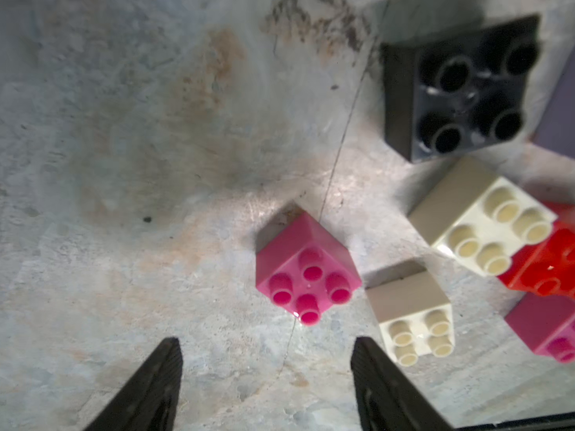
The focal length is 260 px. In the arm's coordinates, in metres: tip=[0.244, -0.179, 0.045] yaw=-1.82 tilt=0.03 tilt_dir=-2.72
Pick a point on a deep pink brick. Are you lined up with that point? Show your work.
Deep pink brick: at (307, 276)
Spot straight below the gripper: (263, 271)
Error right in the image ≈ 0.017 m
Error up in the image ≈ 0.019 m
Image right, in the arm's axes = (cos(yaw), sin(yaw)) = (cos(-1.82), sin(-1.82)) = (-0.247, -0.969)
Image up, in the arm's axes = (-sin(yaw), cos(yaw)) = (0.969, -0.247)
Move = error right × image right + error up × image up = 0.017 × (-0.247, -0.969) + 0.019 × (0.969, -0.247) = (0.014, -0.021) m
Target = tip + move = (0.244, -0.179) + (0.014, -0.021) = (0.258, -0.200) m
Distance to move = √(0.014² + (-0.021)²) = 0.025 m
Lined up (within 0.02 m)? 0.025 ≥ 0.02, so no
